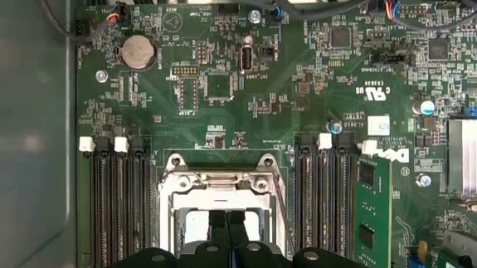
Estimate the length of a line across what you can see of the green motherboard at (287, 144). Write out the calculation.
Real size ≈ 21.8 cm
Opposite edges: (78, 137), (466, 151)
Apparent size = √((466 − 78)² + (151 − 137)²) = 388 px
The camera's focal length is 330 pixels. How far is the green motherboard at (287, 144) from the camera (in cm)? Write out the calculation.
Depth = focal length × real size ÷ apparent size = 330 × 21.8 ÷ 388 = 18.5 cm
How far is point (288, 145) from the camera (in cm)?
19.9
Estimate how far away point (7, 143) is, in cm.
14.4
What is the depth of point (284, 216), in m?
0.20
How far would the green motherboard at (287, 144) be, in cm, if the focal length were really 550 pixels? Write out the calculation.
Depth = focal length × real size ÷ apparent size = 550 × 21.8 ÷ 388 = 30.9 cm
